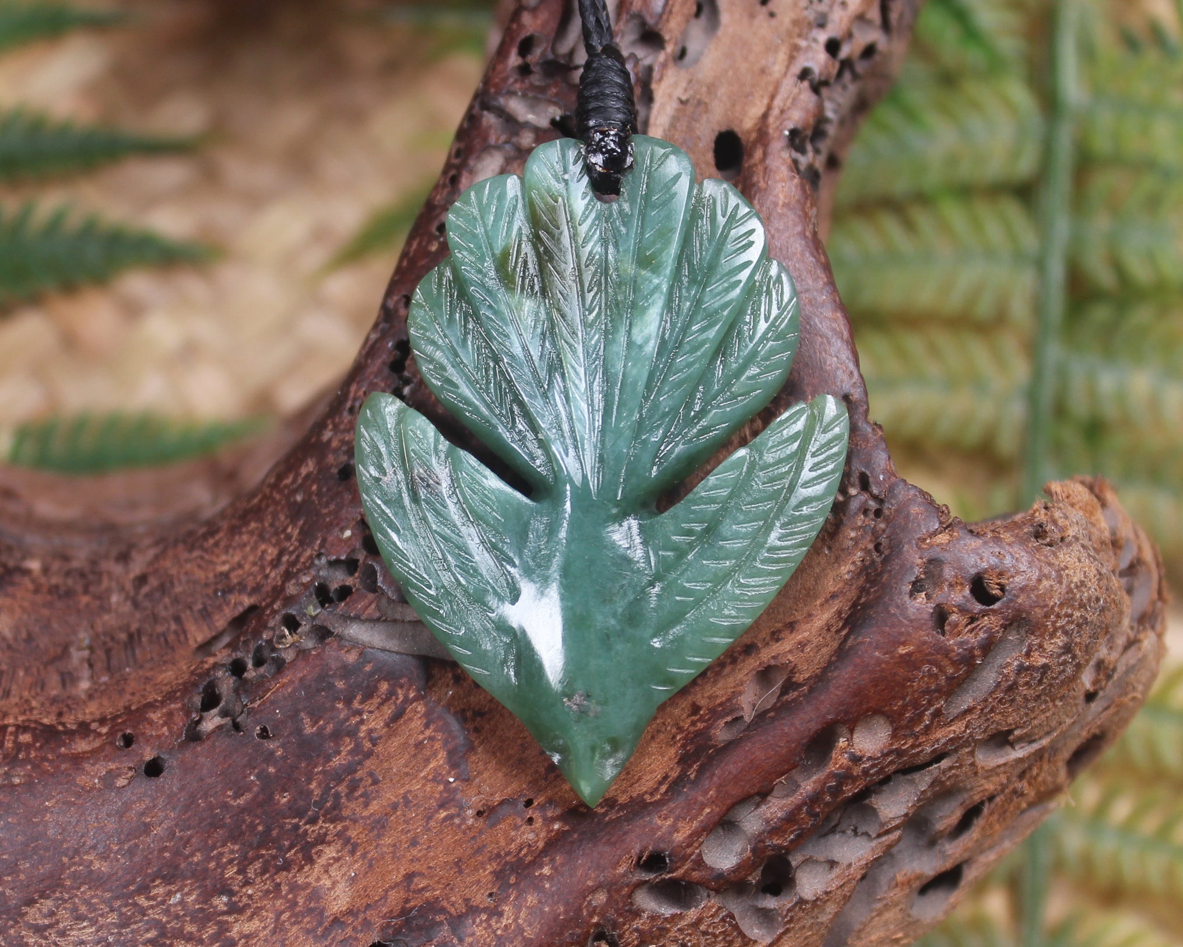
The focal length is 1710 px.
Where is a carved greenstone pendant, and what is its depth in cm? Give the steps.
Position in the image: (597, 444)
Endpoints: (569, 780), (640, 136)
Span in the image = √((640 − 569)² + (780 − 136)²) = 648 px
Real span ≈ 5.6 cm
Depth = focal length × real span ÷ span in the image = 1710 × 5.6 ÷ 648 = 14.8 cm
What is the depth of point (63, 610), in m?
0.166
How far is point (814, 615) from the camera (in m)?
0.150
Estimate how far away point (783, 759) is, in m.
0.147
